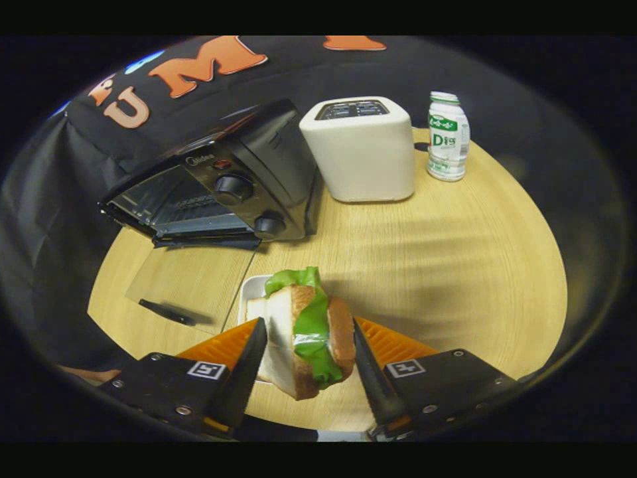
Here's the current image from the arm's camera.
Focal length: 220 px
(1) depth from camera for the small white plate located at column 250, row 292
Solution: The depth is 21.9 cm.
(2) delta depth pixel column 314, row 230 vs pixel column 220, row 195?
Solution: The gap is 10.3 cm.
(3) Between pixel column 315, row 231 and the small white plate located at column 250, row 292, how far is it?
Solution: It comes to 12.1 cm.
